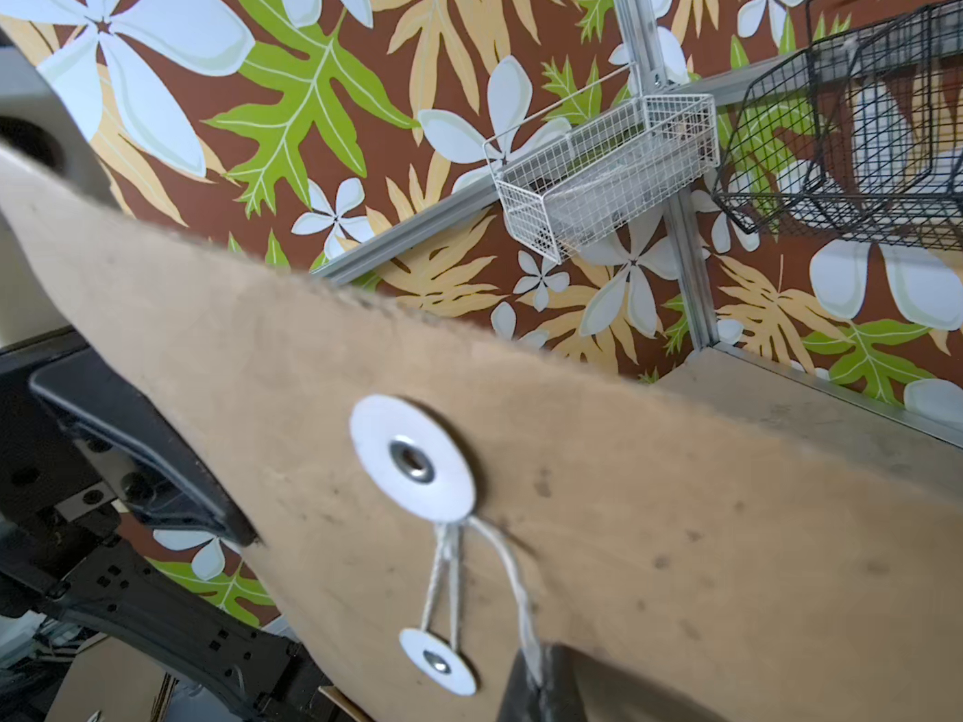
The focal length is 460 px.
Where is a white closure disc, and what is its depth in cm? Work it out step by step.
Position in the image: (412, 461)
Edges: (357, 403), (468, 515)
Size in pixels = √((468 − 357)² + (515 − 403)²) = 158 px
True size ≈ 2.5 cm
Depth = focal length × true size / size in pixels = 460 × 2.5 / 158 = 7.3 cm
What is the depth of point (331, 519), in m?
0.10
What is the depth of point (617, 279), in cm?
81.0
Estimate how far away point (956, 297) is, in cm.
49.0
